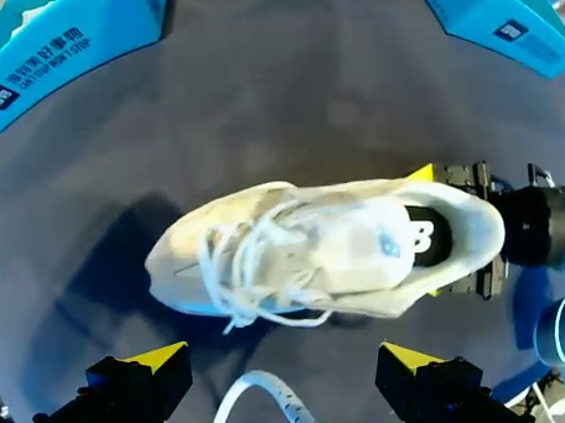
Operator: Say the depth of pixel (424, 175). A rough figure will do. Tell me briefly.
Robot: Measured from the camera, pixel (424, 175) is 22 centimetres away.
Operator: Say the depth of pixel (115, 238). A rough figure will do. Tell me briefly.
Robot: Measured from the camera, pixel (115, 238) is 24 centimetres away.
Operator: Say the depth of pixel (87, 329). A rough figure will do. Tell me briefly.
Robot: Measured from the camera, pixel (87, 329) is 23 centimetres away.
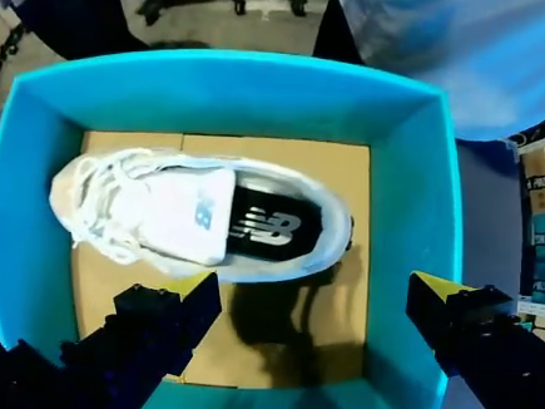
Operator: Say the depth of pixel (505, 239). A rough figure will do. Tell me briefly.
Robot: Measured from the camera, pixel (505, 239) is 30 centimetres away.
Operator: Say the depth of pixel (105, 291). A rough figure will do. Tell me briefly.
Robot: Measured from the camera, pixel (105, 291) is 25 centimetres away.
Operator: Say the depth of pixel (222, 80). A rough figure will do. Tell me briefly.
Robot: Measured from the camera, pixel (222, 80) is 17 centimetres away.
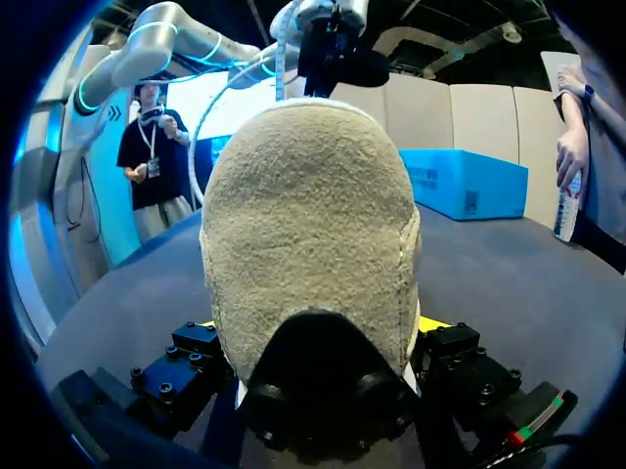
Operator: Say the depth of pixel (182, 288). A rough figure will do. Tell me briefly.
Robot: Measured from the camera, pixel (182, 288) is 18 centimetres away.
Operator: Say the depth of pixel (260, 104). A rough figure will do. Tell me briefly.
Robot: Measured from the camera, pixel (260, 104) is 149 centimetres away.
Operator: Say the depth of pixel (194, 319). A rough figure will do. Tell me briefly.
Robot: Measured from the camera, pixel (194, 319) is 14 centimetres away.
